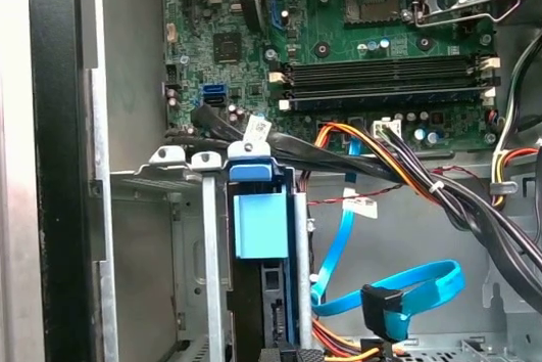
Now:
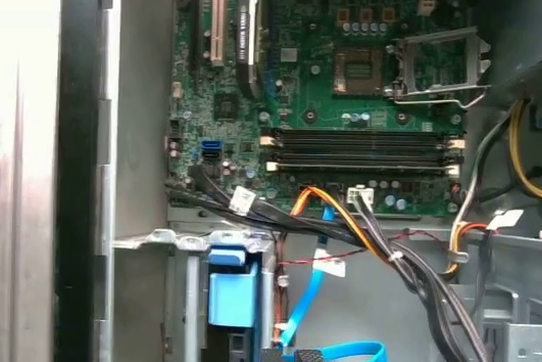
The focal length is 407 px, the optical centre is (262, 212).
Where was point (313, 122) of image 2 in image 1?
[326, 56]
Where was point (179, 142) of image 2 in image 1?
[177, 90]
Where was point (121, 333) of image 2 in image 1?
[128, 297]
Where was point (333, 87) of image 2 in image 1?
[345, 15]
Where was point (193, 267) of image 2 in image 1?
[209, 191]
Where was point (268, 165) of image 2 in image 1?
[281, 103]
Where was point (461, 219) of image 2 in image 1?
[502, 148]
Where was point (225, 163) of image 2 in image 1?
[230, 107]
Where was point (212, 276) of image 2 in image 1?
[235, 199]
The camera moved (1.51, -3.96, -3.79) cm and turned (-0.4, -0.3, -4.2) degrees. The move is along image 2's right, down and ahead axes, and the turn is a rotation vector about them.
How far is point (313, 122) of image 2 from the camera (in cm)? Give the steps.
In image 1: (326, 56)
Lens distortion: small
Corrected for the turn = (326, 56) rotated by (0.4, 0.3, 4.2) degrees = (340, 58)
Shift in y = 58 − 122 = -64 px
Pixels from centre = 58 − 212 = -154 px
Depth = (focal length × move down − pixels from centre × move ahead) / shift = (407 × (-3.96) − (-154) × (-3.79)) / (-64) = (-1611.72 − 583.66) / (-64) = -2195.38 / (-64) = 34.3 cm
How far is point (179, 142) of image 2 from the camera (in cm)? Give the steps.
In image 1: (177, 90)
Lens distortion: small
Corrected for the turn = (177, 90) rotated by (0.4, 0.3, 4.2) degrees = (188, 81)
Shift in y = 81 − 142 = -61 px
Pixels from centre = 81 − 212 = -131 px
Depth = (focal length × move down − pixels from centre × move ahead) / shift = (407 × (-3.96) − (-131) × (-3.79)) / (-61) = (-1611.72 − 496.49) / (-61) = -2108.21 / (-61) = 34.6 cm
